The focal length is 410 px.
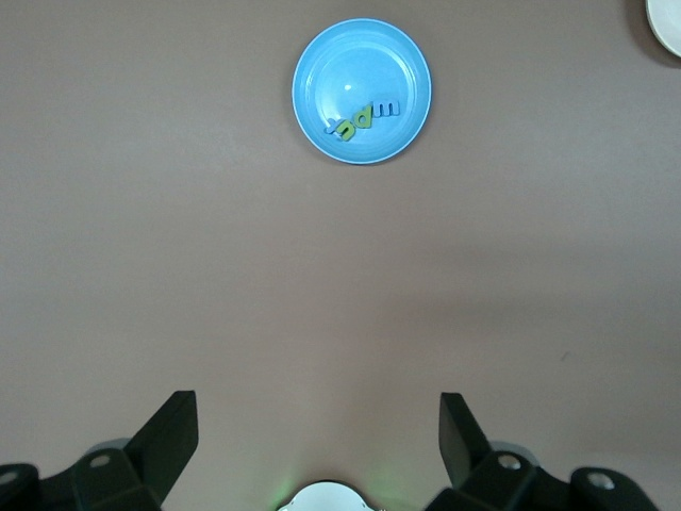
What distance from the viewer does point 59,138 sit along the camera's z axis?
0.636 meters

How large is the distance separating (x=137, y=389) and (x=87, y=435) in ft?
0.439

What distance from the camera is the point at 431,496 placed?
0.725m

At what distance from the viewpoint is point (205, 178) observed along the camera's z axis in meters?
0.641

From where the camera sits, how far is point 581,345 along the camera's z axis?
671 mm

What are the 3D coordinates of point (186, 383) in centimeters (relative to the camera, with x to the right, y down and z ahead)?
(-26.8, 21.1, 70.1)

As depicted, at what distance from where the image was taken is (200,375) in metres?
0.698

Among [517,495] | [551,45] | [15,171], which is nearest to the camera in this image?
[517,495]

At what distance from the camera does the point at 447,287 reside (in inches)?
26.00

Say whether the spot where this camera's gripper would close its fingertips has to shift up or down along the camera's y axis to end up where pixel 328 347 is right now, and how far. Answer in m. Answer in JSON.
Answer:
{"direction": "down", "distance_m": 0.082}

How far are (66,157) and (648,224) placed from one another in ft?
3.001

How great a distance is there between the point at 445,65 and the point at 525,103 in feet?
0.433

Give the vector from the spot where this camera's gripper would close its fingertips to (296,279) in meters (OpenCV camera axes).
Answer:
(-0.066, -0.031, 0.500)

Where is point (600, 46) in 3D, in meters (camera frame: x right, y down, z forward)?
(0.373, -0.311, 0.594)

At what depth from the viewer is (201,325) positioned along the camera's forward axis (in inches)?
26.85

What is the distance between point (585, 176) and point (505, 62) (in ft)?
0.690

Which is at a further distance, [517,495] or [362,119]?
[362,119]

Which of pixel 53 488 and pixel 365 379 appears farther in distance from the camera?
pixel 365 379

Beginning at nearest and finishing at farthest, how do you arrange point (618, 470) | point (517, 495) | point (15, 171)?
point (517, 495)
point (15, 171)
point (618, 470)

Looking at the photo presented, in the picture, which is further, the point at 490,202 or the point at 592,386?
the point at 592,386

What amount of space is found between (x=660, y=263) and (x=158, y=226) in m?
0.799

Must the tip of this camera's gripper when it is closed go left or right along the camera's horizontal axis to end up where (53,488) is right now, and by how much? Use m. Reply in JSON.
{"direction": "left", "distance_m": 0.062}

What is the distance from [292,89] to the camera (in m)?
0.617

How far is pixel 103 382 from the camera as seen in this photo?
705mm

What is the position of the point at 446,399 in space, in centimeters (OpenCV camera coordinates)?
(3.5, 4.8, 14.2)

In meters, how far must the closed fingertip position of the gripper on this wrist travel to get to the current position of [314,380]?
0.549

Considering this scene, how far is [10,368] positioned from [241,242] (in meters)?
0.467
